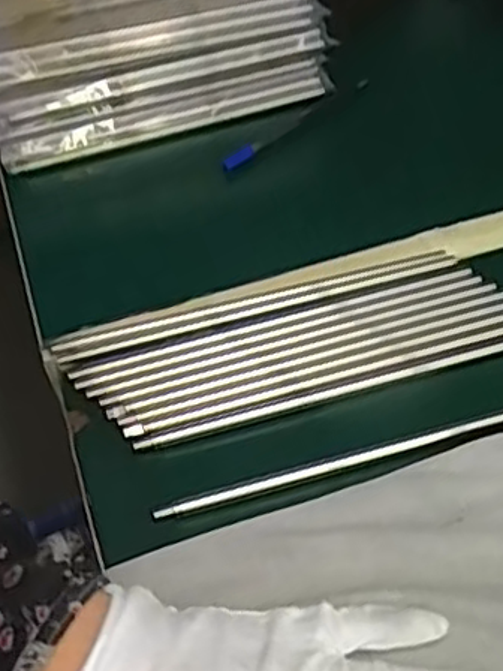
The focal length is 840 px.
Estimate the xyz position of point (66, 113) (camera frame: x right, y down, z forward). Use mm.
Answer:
(-127, -149, 603)

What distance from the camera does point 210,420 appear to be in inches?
16.71

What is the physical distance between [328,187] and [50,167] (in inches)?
8.65

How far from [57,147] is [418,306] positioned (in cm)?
29.4

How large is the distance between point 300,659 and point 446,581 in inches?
3.13

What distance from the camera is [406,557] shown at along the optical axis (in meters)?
0.358

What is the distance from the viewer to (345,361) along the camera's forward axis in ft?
1.460

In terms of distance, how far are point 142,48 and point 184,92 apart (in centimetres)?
4.0

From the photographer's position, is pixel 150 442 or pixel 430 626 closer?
pixel 430 626

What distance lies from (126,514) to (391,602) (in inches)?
5.07

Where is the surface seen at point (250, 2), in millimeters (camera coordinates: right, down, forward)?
(-1, -232, 638)

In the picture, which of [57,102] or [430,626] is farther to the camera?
[57,102]

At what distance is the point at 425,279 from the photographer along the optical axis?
0.481 m

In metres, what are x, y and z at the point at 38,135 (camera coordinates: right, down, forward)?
(-0.148, -0.135, 0.604)

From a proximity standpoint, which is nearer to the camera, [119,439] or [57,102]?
[119,439]

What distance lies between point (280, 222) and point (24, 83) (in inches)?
8.84

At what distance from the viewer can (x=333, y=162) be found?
0.679 m

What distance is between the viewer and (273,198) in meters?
0.678

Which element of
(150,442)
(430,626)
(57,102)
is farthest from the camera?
(57,102)

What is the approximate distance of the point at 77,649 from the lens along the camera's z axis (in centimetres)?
27.9

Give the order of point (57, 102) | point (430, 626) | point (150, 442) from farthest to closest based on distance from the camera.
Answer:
1. point (57, 102)
2. point (150, 442)
3. point (430, 626)

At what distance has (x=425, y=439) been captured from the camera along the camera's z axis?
40.2 cm

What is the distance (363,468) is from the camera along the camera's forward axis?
39.5 cm
